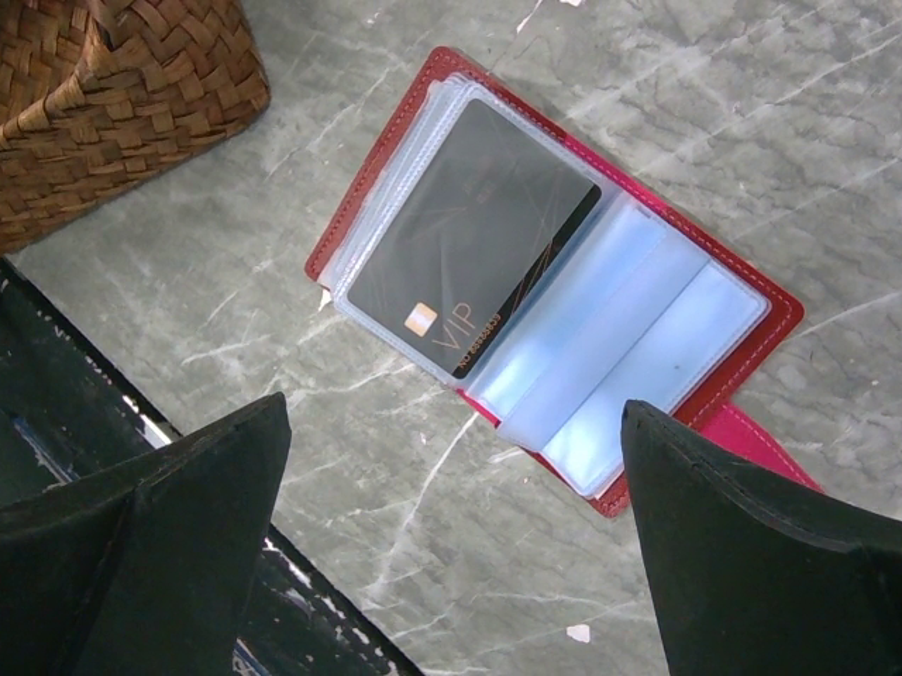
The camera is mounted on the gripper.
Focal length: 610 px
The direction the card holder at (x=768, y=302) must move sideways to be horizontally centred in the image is left.
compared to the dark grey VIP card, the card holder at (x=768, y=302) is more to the right in this shot.
